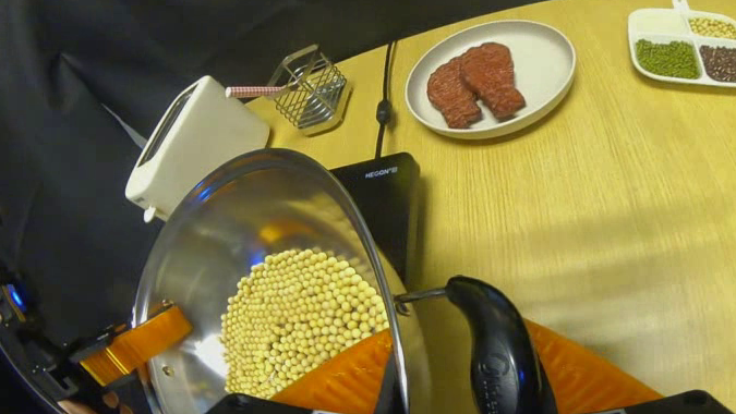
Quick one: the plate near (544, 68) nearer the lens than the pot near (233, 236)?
No
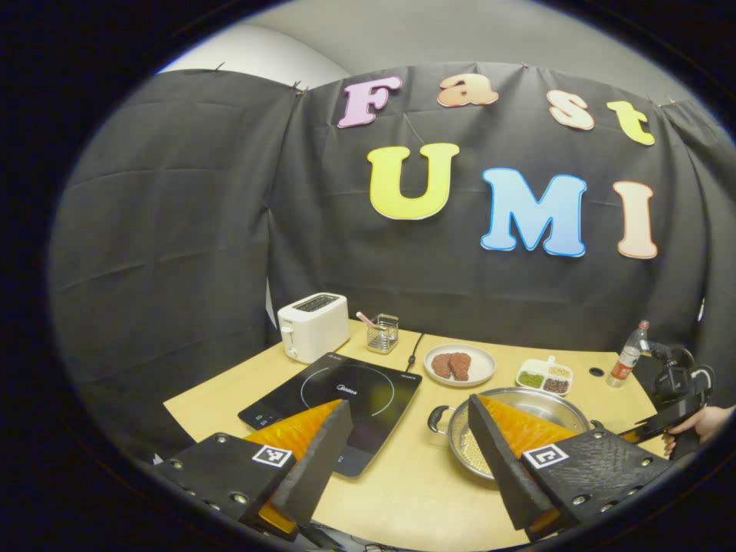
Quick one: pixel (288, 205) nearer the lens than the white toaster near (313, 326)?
No
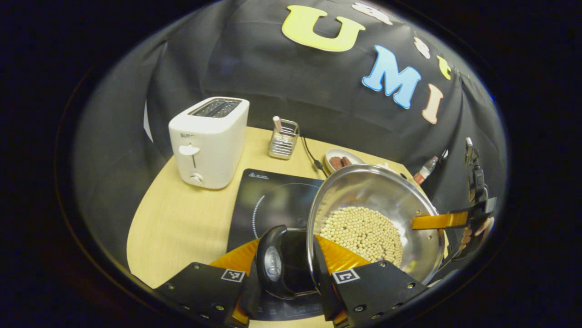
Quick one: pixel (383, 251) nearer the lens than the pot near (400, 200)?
Yes
